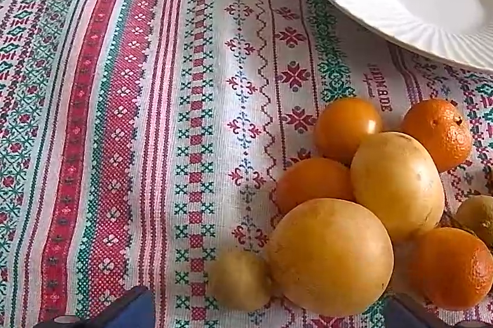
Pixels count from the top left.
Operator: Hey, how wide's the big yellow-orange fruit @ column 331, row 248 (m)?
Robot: About 0.050 metres
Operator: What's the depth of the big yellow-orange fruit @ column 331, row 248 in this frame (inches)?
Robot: About 6.8 inches
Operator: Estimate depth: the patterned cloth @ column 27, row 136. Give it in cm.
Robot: About 24.2 centimetres
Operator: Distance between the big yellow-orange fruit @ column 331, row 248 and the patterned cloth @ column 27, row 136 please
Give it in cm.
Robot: About 18.1 centimetres
